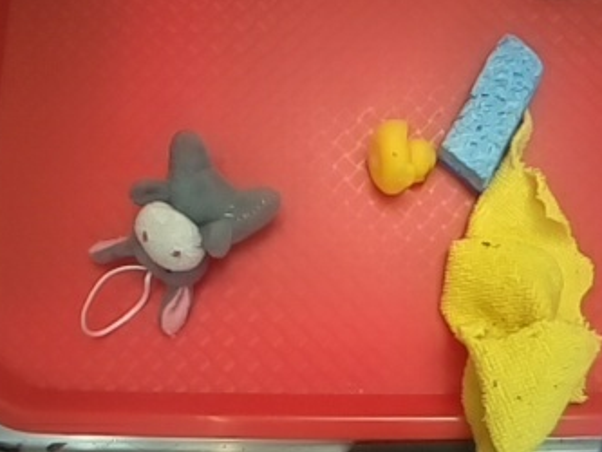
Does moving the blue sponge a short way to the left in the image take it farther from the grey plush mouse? no
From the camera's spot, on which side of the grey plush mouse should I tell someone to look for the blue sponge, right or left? right
